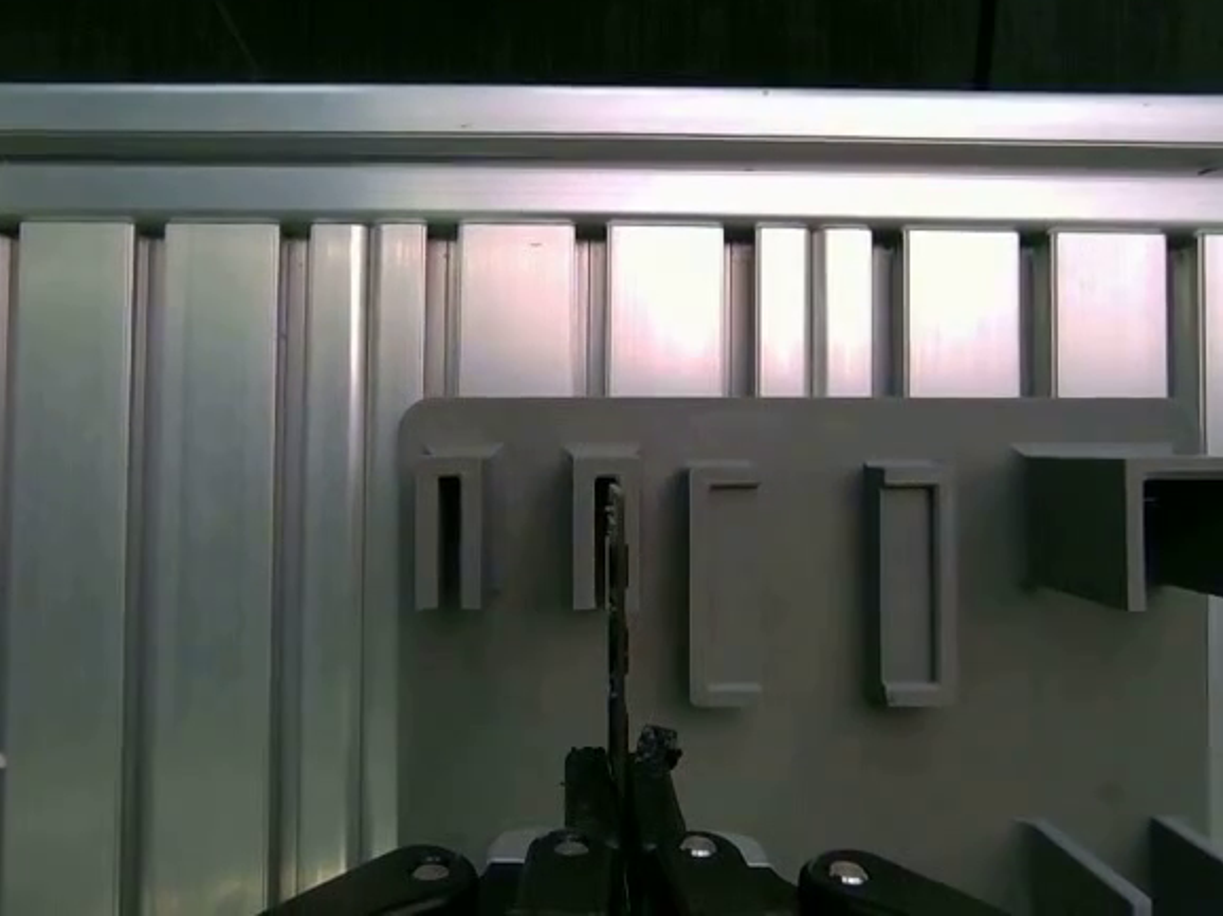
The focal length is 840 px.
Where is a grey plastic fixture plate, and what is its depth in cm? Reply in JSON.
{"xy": [872, 684], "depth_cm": 21.1}
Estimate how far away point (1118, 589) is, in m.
0.18
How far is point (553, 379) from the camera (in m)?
0.22
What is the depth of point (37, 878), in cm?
21.8
